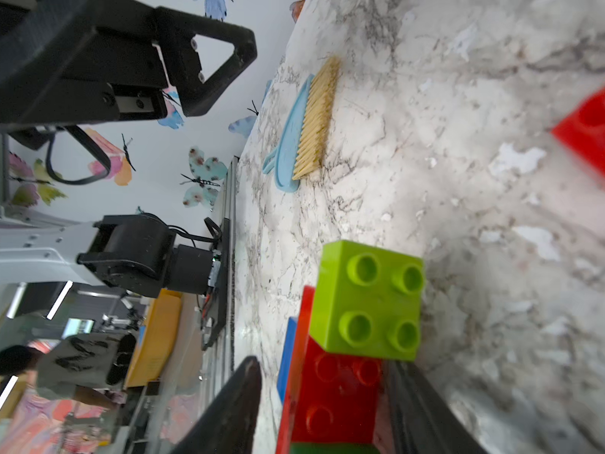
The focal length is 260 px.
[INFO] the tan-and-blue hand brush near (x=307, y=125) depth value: 24.0 cm.
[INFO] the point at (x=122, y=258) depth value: 31.2 cm.
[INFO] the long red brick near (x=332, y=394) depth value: 8.7 cm.
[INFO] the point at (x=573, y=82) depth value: 7.4 cm.
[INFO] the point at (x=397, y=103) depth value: 14.6 cm.
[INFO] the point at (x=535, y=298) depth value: 7.0 cm.
